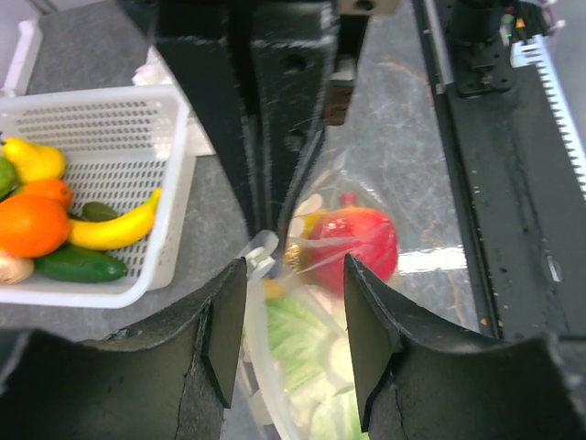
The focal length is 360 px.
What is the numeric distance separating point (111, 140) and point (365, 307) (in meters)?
0.518

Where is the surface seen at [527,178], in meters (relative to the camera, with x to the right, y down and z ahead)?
(0.262, -0.049, 0.406)

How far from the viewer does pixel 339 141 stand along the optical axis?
1.560 feet

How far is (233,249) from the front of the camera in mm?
453

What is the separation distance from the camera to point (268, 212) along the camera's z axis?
15.2 cm

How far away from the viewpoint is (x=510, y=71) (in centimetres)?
44.8

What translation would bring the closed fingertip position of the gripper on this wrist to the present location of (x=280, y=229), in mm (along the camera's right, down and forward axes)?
(-6, -15, 9)

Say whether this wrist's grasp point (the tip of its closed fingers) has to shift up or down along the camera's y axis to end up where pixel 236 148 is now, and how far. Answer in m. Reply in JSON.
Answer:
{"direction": "up", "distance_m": 0.046}

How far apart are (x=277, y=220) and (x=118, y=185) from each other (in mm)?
449

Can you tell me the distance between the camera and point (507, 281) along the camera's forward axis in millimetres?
375

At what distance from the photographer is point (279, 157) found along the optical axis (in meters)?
0.133

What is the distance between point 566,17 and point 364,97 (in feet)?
0.918

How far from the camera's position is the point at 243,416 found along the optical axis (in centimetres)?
38.4

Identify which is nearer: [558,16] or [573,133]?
[573,133]

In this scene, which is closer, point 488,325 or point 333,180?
point 488,325

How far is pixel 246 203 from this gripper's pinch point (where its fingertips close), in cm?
3.3

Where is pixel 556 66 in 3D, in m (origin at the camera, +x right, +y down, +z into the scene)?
(0.325, -0.195, 0.447)

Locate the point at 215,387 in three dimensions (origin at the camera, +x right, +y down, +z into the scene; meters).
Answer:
(-0.022, 0.044, 0.094)

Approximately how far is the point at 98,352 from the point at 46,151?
0.584 metres

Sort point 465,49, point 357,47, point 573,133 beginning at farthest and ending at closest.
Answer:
1. point 465,49
2. point 573,133
3. point 357,47

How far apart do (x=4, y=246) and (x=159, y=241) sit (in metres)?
0.206

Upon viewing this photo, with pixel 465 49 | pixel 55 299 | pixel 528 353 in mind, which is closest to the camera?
pixel 528 353

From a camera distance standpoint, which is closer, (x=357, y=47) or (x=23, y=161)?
(x=357, y=47)

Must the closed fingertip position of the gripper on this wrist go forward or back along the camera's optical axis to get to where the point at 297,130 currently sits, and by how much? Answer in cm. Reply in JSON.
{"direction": "back", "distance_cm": 2.3}

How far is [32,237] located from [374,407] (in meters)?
0.456

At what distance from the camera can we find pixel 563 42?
45.6 centimetres

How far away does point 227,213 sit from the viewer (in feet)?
1.550
